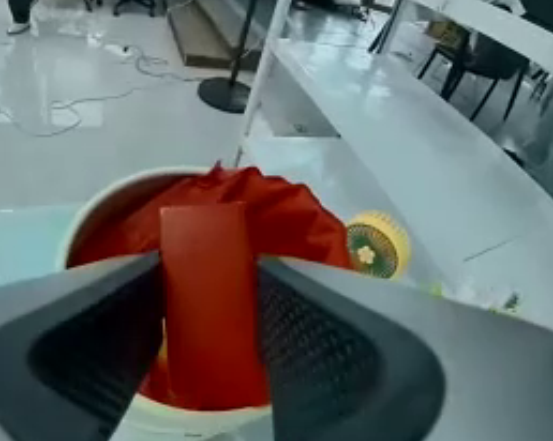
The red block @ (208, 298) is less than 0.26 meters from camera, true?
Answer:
yes
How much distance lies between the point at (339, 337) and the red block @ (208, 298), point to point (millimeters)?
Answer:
53 millimeters
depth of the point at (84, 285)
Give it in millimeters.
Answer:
86 millimeters
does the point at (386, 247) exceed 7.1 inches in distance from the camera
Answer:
yes
